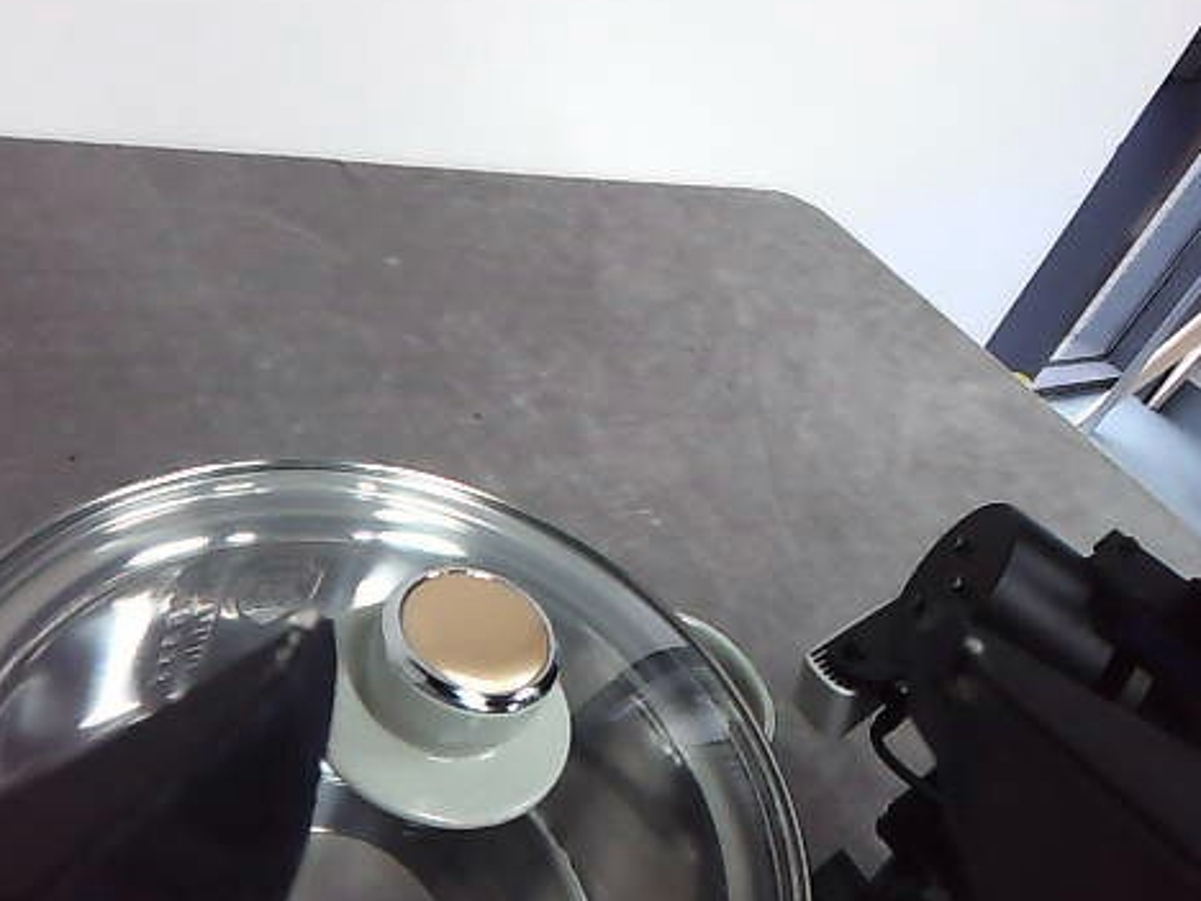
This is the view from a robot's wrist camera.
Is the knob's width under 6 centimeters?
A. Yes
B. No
A
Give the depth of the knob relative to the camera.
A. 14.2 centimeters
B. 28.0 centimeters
B
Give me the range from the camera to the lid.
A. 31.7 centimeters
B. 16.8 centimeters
A
